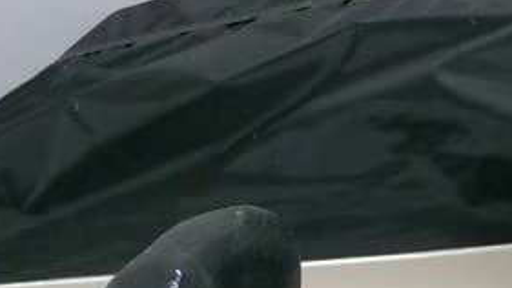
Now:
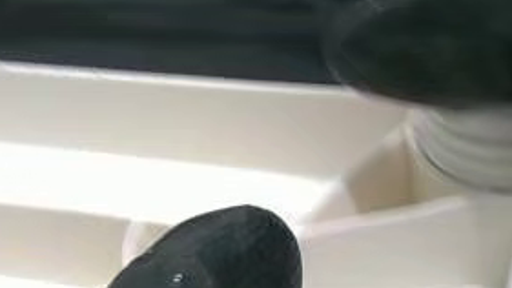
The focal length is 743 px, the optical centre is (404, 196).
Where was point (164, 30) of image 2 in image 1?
[306, 222]
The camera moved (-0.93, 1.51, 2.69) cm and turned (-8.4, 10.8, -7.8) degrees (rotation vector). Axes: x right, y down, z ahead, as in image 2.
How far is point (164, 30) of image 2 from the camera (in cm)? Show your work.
In image 1: (306, 222)
Lens distortion: small
Corrected for the turn = (306, 222) rotated by (8.4, -10.8, 7.8) degrees = (162, 87)
Parallax in y = 87 - 30 = 57 px
Pixels from centre = 87 - 196 = -109 px
Depth = (focal length * move down - pixels from centre * move ahead) / parallax = (743 * 1.51 - (-109) * 2.69) / 57 = (1121.93 - (-293.21)) / 57 = 1415.14 / 57 = 24.8 cm
